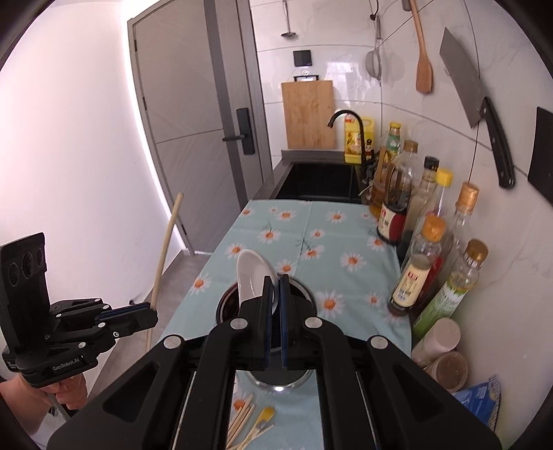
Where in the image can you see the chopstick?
(166, 242)

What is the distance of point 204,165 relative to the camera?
1.322m

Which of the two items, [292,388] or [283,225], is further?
[283,225]

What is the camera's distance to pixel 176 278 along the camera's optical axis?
1.682 metres

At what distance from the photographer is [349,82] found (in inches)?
31.25

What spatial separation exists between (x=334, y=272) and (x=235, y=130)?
102.0 centimetres

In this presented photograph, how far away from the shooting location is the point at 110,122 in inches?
37.90

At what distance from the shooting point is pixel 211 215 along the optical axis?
1.573 metres

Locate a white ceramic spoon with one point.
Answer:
[251, 273]

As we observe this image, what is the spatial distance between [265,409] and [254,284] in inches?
9.96

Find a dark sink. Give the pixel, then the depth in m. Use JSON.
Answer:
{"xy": [321, 183], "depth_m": 1.068}

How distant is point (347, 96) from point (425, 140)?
614 millimetres

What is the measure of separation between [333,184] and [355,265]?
0.687 m

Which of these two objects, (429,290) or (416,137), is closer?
(429,290)

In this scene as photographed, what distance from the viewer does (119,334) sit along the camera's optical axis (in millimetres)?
120

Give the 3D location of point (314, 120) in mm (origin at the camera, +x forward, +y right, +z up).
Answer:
(948, 199, 545)

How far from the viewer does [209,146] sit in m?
1.232

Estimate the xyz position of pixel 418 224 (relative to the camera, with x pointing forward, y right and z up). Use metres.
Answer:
(0.347, 0.280, 0.011)

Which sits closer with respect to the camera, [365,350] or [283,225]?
[365,350]

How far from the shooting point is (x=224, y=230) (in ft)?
5.369
